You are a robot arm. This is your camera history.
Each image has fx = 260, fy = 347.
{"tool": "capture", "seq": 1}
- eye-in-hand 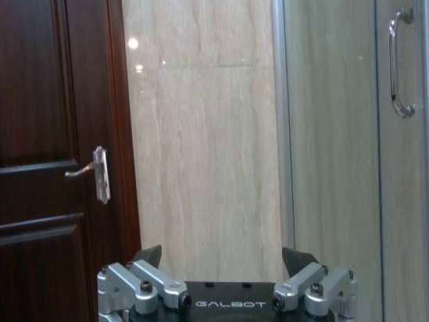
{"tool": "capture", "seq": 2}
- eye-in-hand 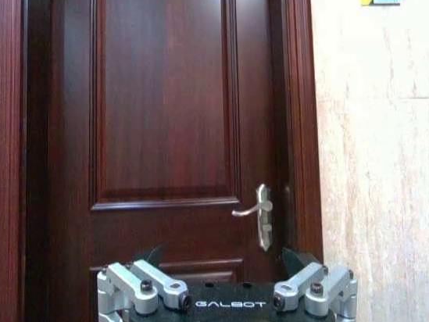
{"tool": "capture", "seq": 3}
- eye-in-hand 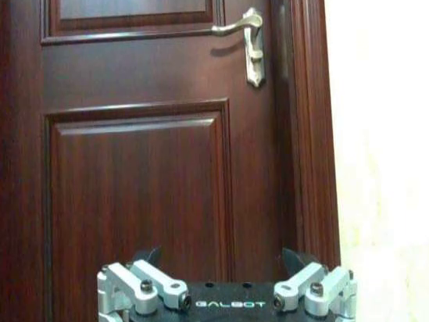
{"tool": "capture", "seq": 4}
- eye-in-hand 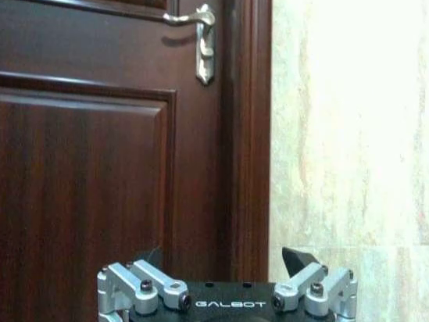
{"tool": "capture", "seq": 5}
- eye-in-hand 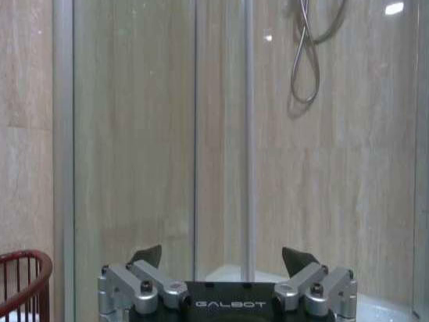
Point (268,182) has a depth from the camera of 121.7 cm.
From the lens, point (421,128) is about 91.9 cm away.
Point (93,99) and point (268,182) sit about 82.4 cm from each other.
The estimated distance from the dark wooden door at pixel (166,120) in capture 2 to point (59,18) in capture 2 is 39.6 cm.
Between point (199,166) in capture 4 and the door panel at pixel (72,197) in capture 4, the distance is 28.4 cm.
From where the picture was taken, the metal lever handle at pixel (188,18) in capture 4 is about 58.3 cm away.
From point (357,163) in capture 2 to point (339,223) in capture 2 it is 13.2 cm.
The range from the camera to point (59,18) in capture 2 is 76.6 cm.
